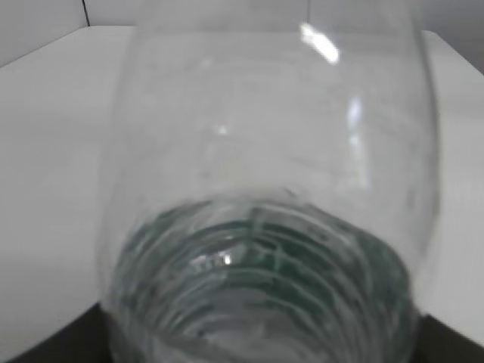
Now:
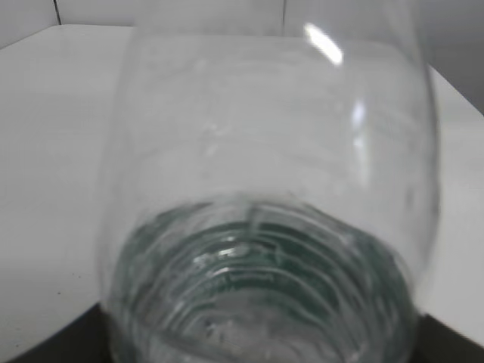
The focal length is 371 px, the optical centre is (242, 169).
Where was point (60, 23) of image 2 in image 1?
[88, 25]
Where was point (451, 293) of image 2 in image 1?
out of view
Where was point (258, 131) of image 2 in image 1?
[283, 127]
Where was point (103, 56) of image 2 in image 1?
[130, 55]
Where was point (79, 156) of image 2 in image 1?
[110, 154]
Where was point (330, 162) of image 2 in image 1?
[357, 156]
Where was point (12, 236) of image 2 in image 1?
[50, 230]
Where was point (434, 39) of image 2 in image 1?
[464, 29]
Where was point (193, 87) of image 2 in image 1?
[218, 84]
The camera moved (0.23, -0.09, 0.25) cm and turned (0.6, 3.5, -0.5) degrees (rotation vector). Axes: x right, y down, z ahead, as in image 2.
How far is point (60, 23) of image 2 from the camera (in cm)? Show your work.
In image 1: (88, 25)
Lens distortion: small
Corrected for the turn = (88, 25) rotated by (-0.6, -3.5, 0.5) degrees = (63, 24)
Disparity in x = 63 - 60 = 3 px, too small to triangulate
Estimated depth ≈ 61.5 cm
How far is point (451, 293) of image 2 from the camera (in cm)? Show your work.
In image 1: out of view, so can't triangulate
Estimated depth ≈ 19.3 cm
